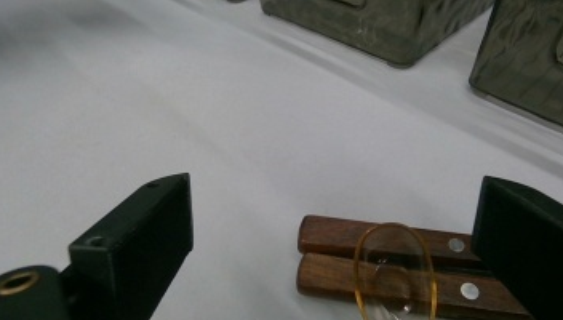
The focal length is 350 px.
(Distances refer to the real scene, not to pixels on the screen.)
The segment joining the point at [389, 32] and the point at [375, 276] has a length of 154 millimetres.
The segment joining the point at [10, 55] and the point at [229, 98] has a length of 225 millimetres.
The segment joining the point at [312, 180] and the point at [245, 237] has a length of 44 millimetres.
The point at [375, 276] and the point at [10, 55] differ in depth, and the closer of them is the point at [375, 276].
